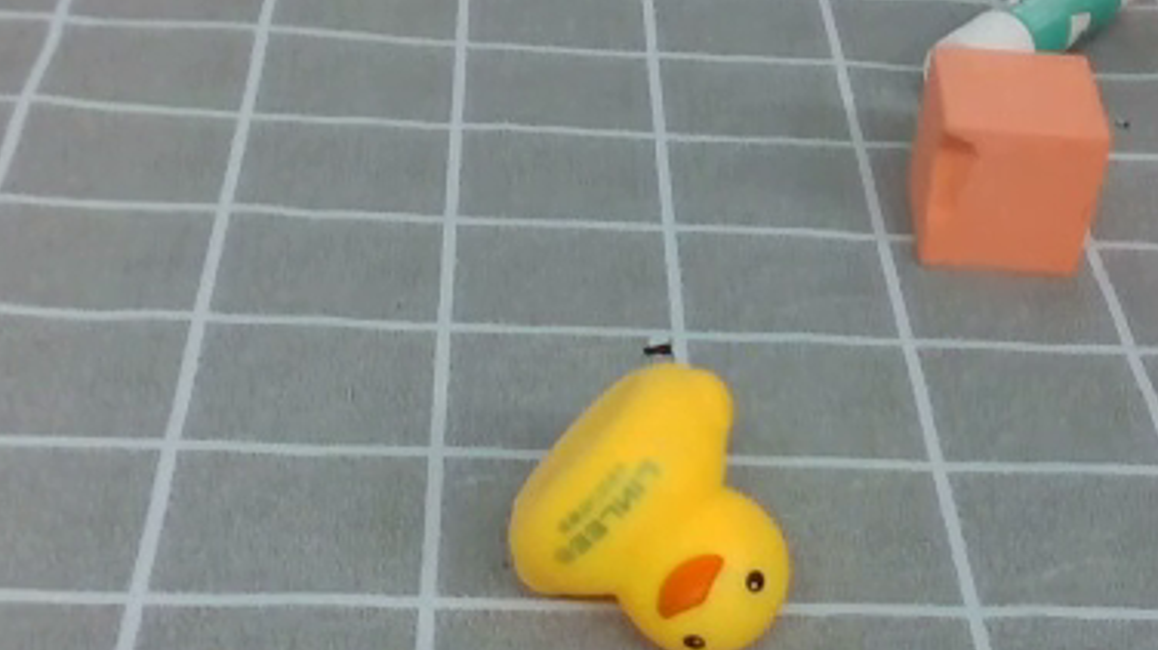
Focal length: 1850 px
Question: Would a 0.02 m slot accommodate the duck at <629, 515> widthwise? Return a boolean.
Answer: False

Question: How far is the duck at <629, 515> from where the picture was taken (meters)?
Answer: 0.303

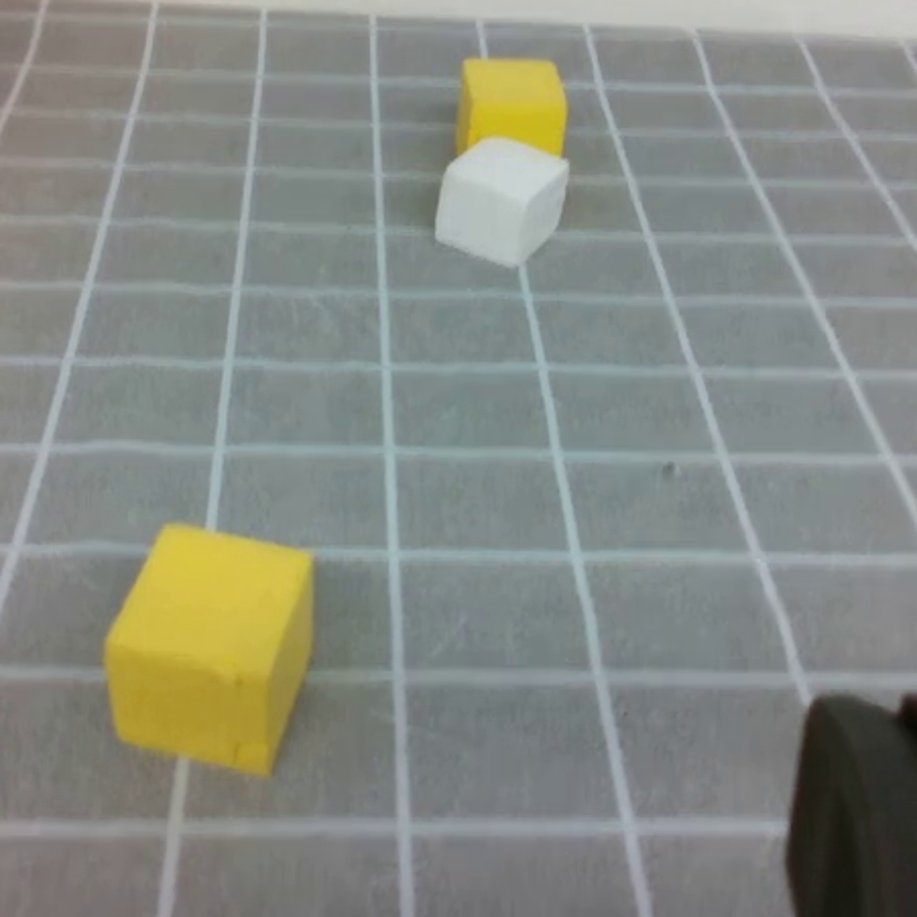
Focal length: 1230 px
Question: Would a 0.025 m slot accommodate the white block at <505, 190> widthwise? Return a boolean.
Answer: False

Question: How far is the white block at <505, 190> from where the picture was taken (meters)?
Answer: 0.416

